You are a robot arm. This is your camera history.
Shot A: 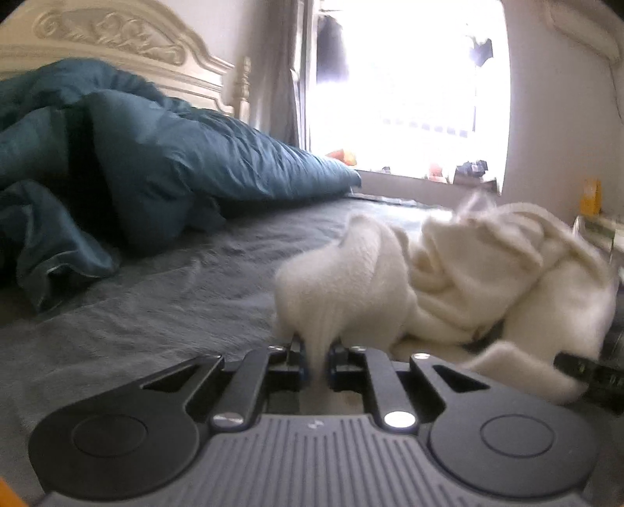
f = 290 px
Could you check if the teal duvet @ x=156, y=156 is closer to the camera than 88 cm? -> Yes
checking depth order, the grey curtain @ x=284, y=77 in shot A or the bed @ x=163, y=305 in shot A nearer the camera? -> The bed
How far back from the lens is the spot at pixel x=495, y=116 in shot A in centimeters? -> 172.1 cm
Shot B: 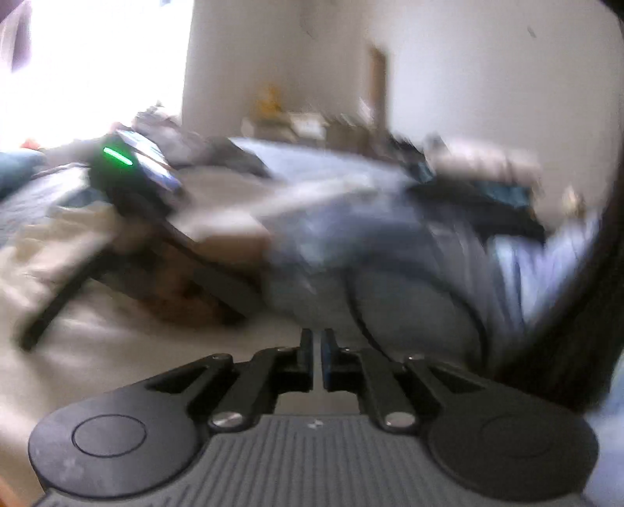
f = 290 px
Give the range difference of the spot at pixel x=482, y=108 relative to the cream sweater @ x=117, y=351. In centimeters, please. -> 119.7 cm
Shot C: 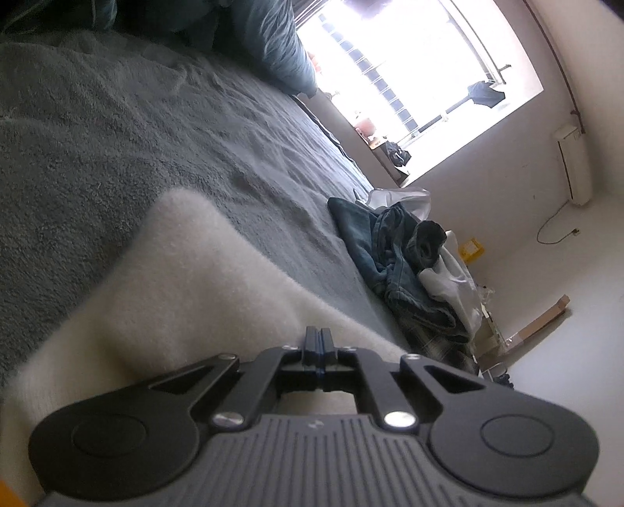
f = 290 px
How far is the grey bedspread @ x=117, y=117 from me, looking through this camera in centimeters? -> 14.9 cm
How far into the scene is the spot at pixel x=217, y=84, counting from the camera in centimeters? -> 36.8 cm
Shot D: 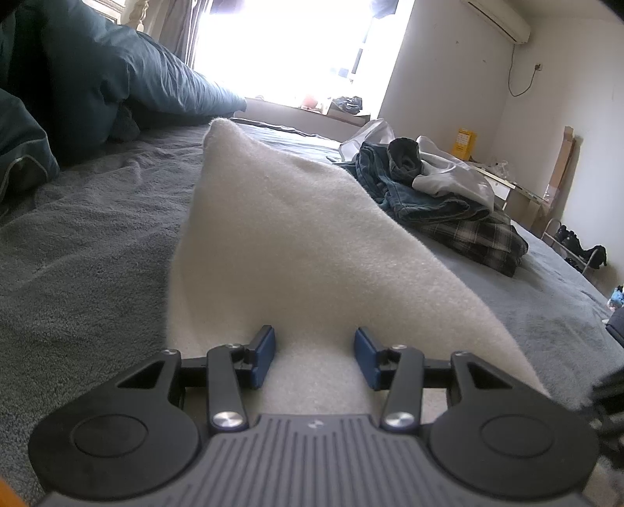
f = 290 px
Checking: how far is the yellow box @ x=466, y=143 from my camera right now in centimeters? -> 198.4 cm
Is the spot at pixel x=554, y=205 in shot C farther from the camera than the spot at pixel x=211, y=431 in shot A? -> Yes
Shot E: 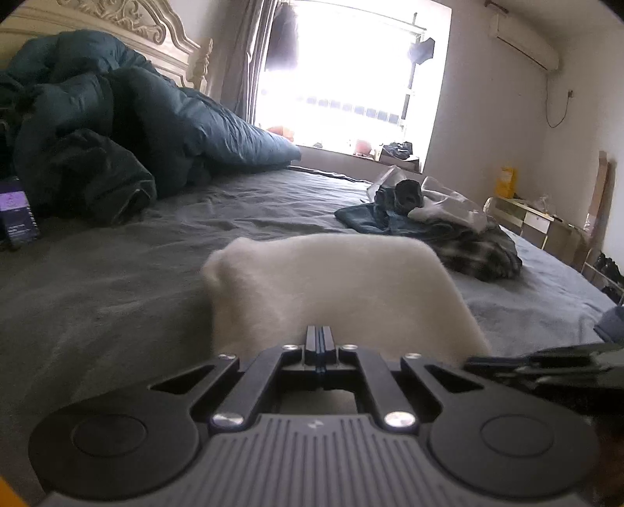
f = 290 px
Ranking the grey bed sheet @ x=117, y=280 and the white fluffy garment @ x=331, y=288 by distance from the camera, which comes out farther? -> The grey bed sheet
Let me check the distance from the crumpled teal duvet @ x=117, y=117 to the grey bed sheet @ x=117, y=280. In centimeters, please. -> 44.8 cm
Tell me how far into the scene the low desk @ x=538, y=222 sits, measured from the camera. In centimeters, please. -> 163.5 cm
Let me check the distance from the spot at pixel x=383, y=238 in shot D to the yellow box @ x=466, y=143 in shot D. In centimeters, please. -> 235.0 cm
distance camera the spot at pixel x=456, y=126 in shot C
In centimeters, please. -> 217.3 cm
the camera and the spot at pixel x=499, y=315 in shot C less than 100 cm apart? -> No
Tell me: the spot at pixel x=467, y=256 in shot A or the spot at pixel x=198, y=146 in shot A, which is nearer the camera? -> The spot at pixel x=467, y=256 in shot A
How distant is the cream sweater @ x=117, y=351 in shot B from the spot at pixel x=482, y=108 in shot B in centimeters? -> 197.4 cm
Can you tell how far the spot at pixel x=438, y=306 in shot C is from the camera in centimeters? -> 41.4 cm
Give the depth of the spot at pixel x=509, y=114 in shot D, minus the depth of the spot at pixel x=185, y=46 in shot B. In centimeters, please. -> 40.0 cm
